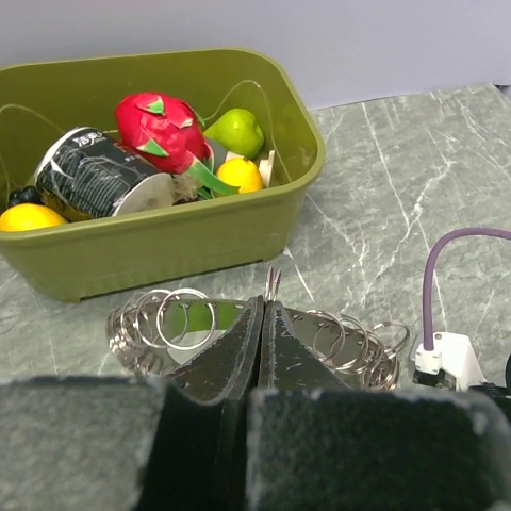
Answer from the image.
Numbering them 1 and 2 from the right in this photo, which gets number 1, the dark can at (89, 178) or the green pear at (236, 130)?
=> the green pear
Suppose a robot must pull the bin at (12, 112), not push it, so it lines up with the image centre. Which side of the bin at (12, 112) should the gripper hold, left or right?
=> right
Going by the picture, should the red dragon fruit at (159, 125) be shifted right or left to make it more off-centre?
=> left
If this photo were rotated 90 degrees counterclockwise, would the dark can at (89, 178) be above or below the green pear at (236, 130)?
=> below
